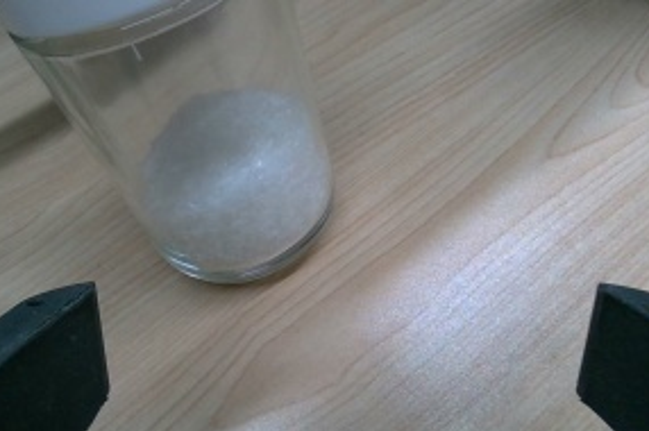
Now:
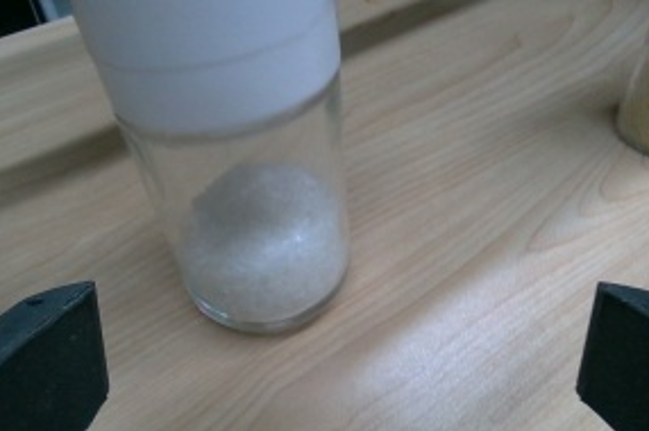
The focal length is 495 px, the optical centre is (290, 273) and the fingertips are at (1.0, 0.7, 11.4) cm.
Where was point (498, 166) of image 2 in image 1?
[509, 65]
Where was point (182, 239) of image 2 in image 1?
[137, 186]
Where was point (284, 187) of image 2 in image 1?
[247, 111]
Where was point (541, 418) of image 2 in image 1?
[573, 351]
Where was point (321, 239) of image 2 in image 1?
[288, 162]
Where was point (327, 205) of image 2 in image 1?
[295, 122]
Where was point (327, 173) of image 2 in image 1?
[294, 87]
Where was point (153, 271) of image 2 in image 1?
[125, 229]
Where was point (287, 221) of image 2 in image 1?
[248, 146]
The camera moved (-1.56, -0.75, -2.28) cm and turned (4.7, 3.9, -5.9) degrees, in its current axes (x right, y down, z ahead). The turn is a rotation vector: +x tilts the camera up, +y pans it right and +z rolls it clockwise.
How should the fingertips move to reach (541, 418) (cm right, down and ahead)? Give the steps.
Match in image 1: (573, 351)
Lens distortion: small
Corrected for the turn = (573, 351) rotated by (-4.7, -3.9, 5.9) degrees = (523, 416)
Parallax in x = 523 - 541 = -18 px
Pixels from centre = 523 - 290 = 233 px
Depth = (focal length * move right - pixels from centre * move ahead) / parallax = (495 * (-1.56) - 233 * (-2.28)) / (-18) = (-772.2 - (-531.24)) / (-18) = -240.96 / (-18) = 13.4 cm
Right of the camera = (x - centre x) * depth / focal length = (541 - 290) * 13.4 / 495 = 6.8 cm
Down from the camera = (y - centre y) * depth / focal length = (418 - 273) * 13.4 / 495 = 3.9 cm
Offset = (right, down, depth) - fingertips = (6.8, 3.9, 13.4) - (1.0, 0.7, 11.4) = (5.8, 3.2, 2.0) cm
Would closing now pinch that exact spot? no
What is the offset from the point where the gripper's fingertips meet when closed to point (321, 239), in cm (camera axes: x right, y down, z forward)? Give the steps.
Match in image 1: (288, 162)
Lens distortion: small
Corrected for the turn = (288, 162) rotated by (-4.7, -3.9, 5.9) degrees = (264, 202)
Parallax in x = 264 - 321 = -57 px
Pixels from centre = 264 - 290 = -26 px
Depth = (focal length * move right - pixels from centre * move ahead) / parallax = (495 * (-1.56) - (-26) * (-2.28)) / (-57) = (-772.2 - 59.28) / (-57) = -831.48 / (-57) = 14.6 cm
Right of the camera = (x - centre x) * depth / focal length = (321 - 290) * 14.6 / 495 = 0.9 cm
Down from the camera = (y - centre y) * depth / focal length = (239 - 273) * 14.6 / 495 = -1.0 cm
Offset = (right, down, depth) - fingertips = (0.9, -1.0, 14.6) - (1.0, 0.7, 11.4) = (-0.1, -1.7, 3.2) cm
Would closing now pinch that exact spot? no
